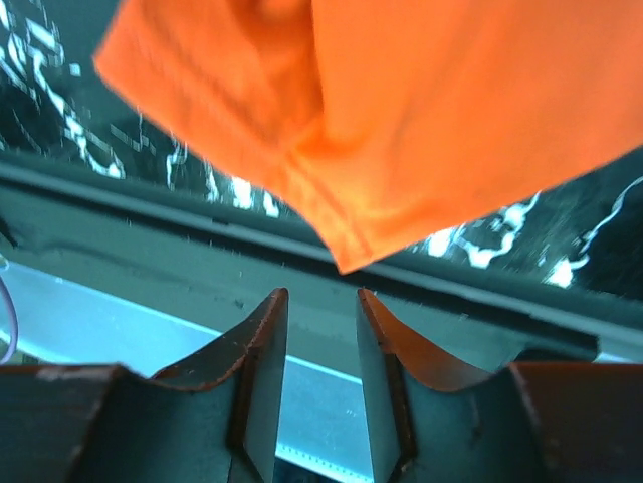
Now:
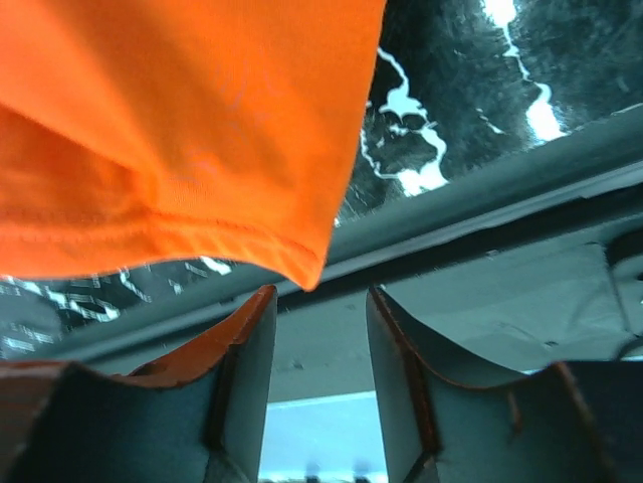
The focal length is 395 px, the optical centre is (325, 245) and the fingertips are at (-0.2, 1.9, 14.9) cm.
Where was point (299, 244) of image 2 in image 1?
[366, 241]
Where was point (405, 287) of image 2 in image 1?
[391, 304]
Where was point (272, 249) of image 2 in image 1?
[339, 228]
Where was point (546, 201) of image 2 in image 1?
[508, 303]
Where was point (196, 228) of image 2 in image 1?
[302, 180]
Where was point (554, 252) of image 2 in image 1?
[489, 335]
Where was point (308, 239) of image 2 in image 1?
[377, 244]
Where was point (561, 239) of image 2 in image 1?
[500, 332]
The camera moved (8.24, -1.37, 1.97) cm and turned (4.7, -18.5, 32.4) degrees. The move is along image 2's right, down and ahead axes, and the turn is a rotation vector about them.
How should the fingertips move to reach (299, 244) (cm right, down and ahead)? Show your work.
Same point in image 1: (366, 241)
Lens distortion: small
Corrected for the turn = (366, 241) rotated by (-4.7, 18.5, -32.4) degrees = (497, 212)
Shift in x = 497 - 299 = 198 px
Pixels from centre = 497 - 325 = 172 px
Depth = (focal length * move right - pixels from centre * move ahead) / shift = (395 * 8.24 - 172 * 1.97) / 198 = (3254.8 - 338.84) / 198 = 2915.96 / 198 = 14.7 cm
Right of the camera = (x - centre x) * depth / focal length = (299 - 325) * 14.7 / 395 = -1.0 cm
Down from the camera = (y - centre y) * depth / focal length = (244 - 245) * 14.7 / 395 = 0.0 cm
Offset = (right, down, depth) - fingertips = (-1.0, 0.0, 14.7) - (-0.2, 1.9, 14.9) = (-0.8, -1.9, -0.2) cm
Would the fingertips close on that exact spot? maybe
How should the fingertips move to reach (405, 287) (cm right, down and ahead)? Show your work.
Same point in image 1: (391, 304)
Lens distortion: small
Corrected for the turn = (391, 304) rotated by (-4.7, 18.5, -32.4) degrees = (565, 256)
Shift in x = 565 - 405 = 160 px
Pixels from centre = 565 - 325 = 240 px
Depth = (focal length * move right - pixels from centre * move ahead) / shift = (395 * 8.24 - 240 * 1.97) / 160 = (3254.8 - 472.8) / 160 = 2782 / 160 = 17.4 cm
Right of the camera = (x - centre x) * depth / focal length = (405 - 325) * 17.4 / 395 = 3.5 cm
Down from the camera = (y - centre y) * depth / focal length = (287 - 245) * 17.4 / 395 = 1.9 cm
Offset = (right, down, depth) - fingertips = (3.5, 1.9, 17.4) - (-0.2, 1.9, 14.9) = (3.7, 0.0, 2.5) cm
Would the fingertips close on that exact spot? no
